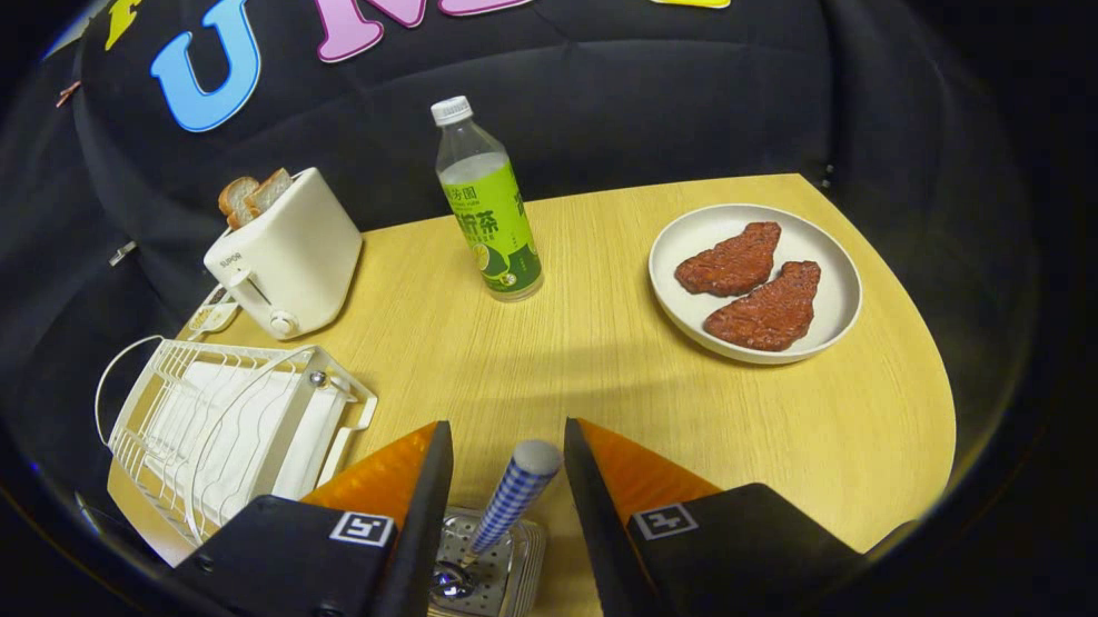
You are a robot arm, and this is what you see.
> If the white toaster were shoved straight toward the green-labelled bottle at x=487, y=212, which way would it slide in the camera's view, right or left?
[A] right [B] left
[A]
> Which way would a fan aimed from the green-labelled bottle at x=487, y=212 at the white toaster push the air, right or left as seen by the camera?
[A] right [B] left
[B]
